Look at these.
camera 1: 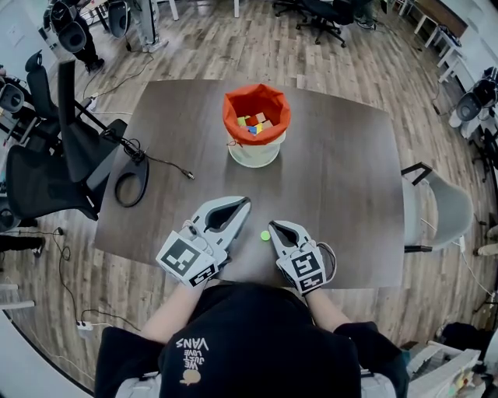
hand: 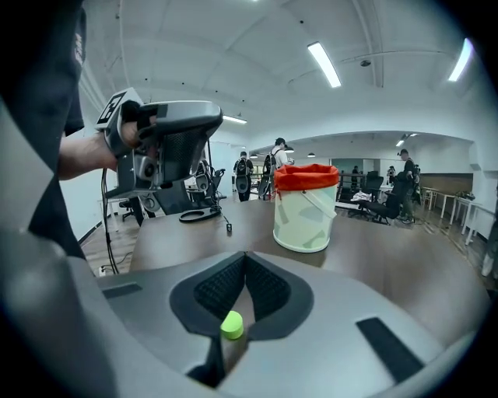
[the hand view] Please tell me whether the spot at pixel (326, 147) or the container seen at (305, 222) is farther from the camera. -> spot at pixel (326, 147)
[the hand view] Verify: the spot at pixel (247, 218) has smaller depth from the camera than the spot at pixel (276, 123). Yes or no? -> yes
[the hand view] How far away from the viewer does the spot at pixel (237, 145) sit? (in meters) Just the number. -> 5.17
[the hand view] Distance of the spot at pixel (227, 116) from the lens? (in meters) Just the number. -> 3.43
